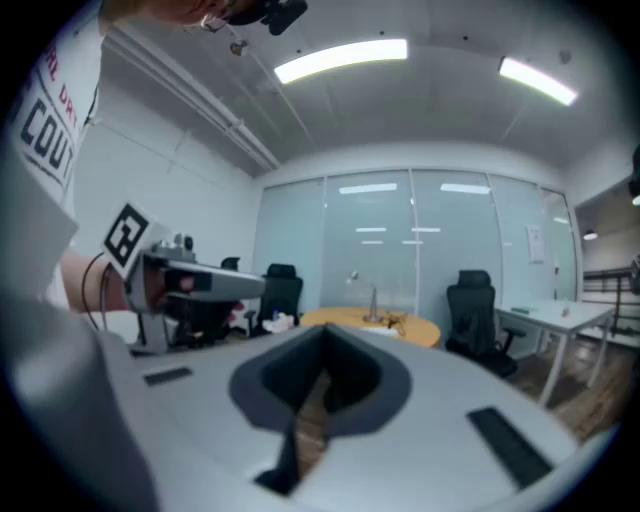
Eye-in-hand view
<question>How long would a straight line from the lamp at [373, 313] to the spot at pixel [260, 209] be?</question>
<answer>2.16 metres</answer>
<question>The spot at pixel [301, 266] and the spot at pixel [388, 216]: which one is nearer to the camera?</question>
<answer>The spot at pixel [388, 216]</answer>
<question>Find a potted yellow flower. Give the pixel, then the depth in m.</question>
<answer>This photo doesn't show any potted yellow flower.</answer>
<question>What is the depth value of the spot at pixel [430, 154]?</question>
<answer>1.48 metres</answer>
